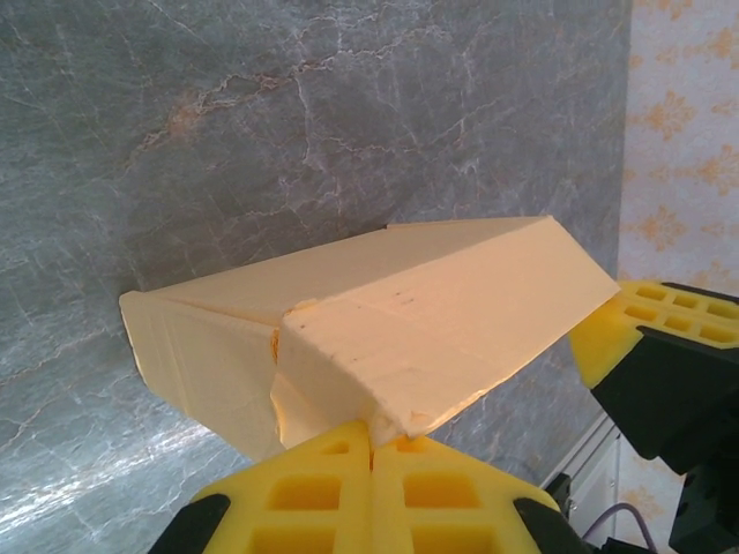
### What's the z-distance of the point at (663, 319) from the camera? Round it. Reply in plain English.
Depth: 17 cm.

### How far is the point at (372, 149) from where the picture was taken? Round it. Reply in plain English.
It's roughly 26 cm from the lens.

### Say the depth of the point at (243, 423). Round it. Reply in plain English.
The depth is 13 cm.

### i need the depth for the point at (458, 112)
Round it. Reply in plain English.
31 cm, roughly.

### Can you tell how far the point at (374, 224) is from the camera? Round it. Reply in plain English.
Its depth is about 26 cm.

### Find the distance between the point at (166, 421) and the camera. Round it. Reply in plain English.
That's 19 cm.

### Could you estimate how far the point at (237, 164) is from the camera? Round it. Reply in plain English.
20 cm, roughly.

